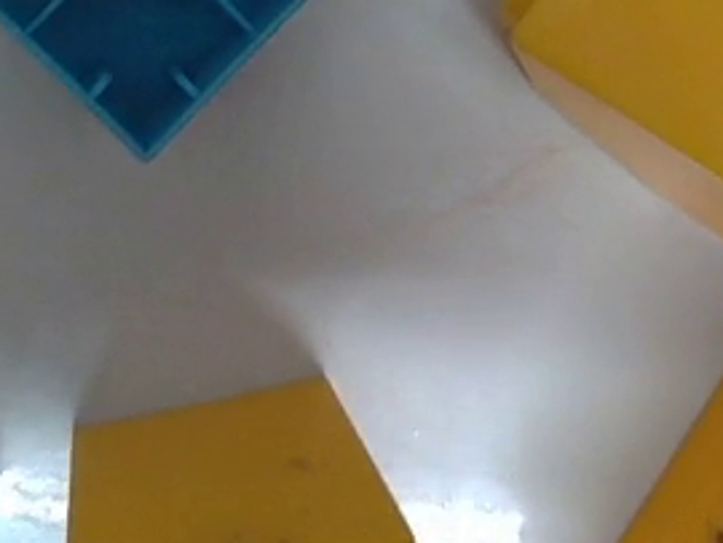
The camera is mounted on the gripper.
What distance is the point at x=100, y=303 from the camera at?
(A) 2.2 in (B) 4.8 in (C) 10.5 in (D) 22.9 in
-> (B)
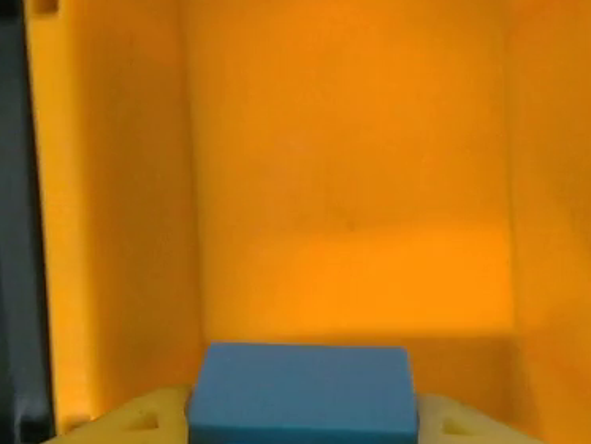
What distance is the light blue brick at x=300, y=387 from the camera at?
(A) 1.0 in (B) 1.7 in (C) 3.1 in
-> (C)
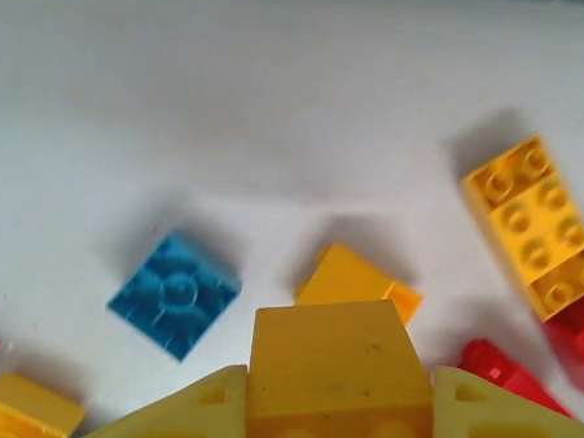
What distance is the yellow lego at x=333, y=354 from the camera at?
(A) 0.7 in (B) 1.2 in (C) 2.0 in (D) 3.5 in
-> (D)
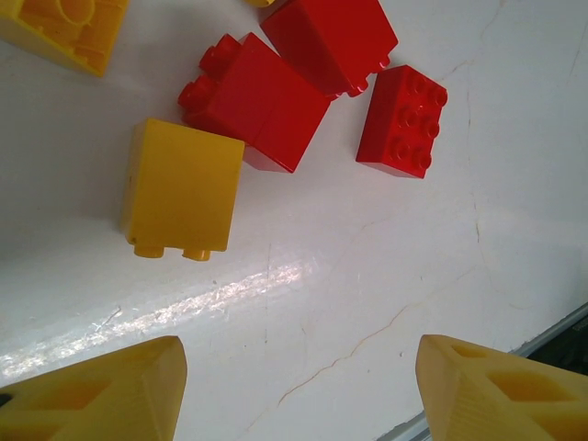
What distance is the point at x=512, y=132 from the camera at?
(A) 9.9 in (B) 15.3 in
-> (A)
